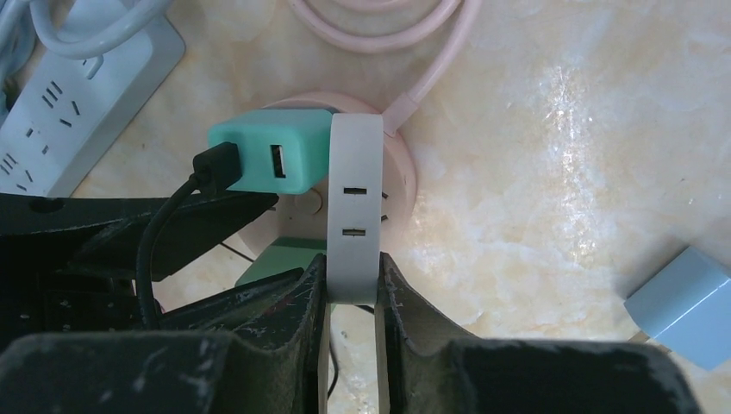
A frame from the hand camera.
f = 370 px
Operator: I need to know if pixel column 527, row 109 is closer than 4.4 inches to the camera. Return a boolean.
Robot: false
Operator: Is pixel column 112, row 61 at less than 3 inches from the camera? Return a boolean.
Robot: false
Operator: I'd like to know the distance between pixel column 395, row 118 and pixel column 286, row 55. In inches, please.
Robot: 2.6 inches
